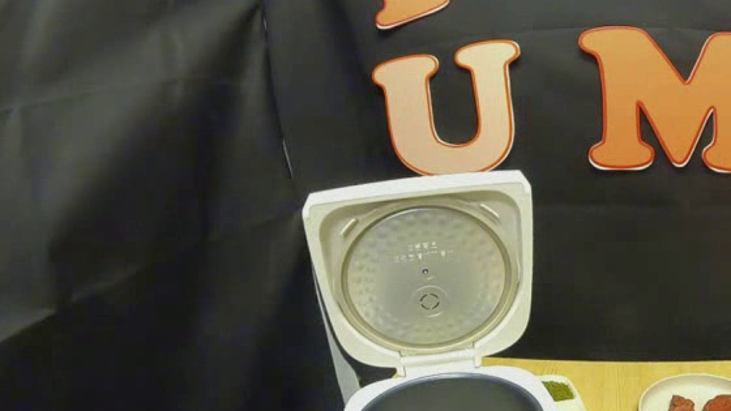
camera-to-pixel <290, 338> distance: 101 cm
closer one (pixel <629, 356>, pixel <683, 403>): pixel <683, 403>
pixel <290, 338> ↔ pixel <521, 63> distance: 89 cm
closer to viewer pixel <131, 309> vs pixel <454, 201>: pixel <454, 201>
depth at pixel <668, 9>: 54 cm
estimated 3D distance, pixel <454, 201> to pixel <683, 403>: 48 cm
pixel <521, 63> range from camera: 72 cm
